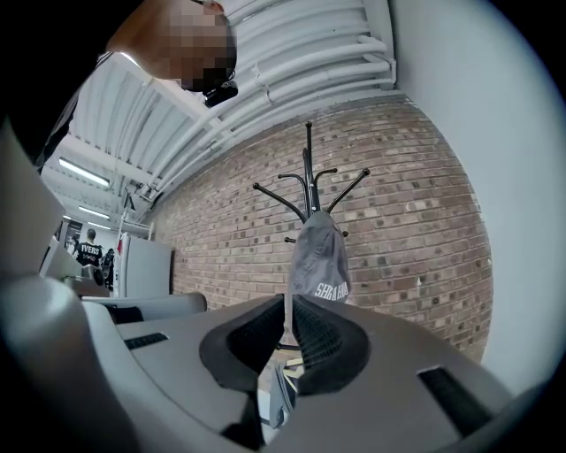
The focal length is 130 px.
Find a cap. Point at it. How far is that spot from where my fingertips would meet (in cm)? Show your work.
Where the fingertips would meet: pixel (275, 288), depth ~ 10.7 cm
Cap: pixel (319, 262), depth ~ 23.5 cm
Forward = object depth - fingertip depth = 23.5 - 10.7 = 12.8 cm
Right of the fingertips ~ 7.3 cm
Down from the fingertips ~ 1.3 cm
Total distance = sqrt(forward**2 + right**2 + down**2) = sqrt(12.8**2 + 7.3**2 + 1.3**2) = 14.8 cm
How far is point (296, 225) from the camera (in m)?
0.758
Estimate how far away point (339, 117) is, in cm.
84.6
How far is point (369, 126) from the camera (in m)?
0.714
